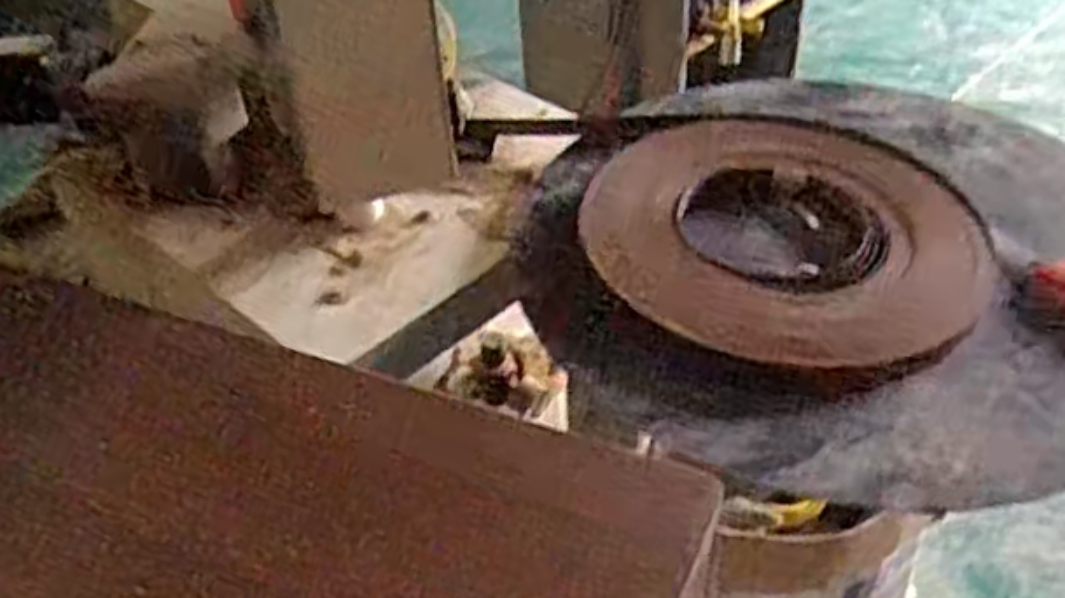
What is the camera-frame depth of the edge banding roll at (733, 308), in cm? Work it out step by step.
Edges: (579, 206), (993, 290)
Actual span across the view: about 37.4 cm
Span in the image = sqrt((993 - 579)^2 + (290 - 206)^2) = 422 px
Focal length: about 1070 px
Distance from the camera = focal length * actual span / span in the image = 1070 * 37.4 / 422 = 94.8 cm
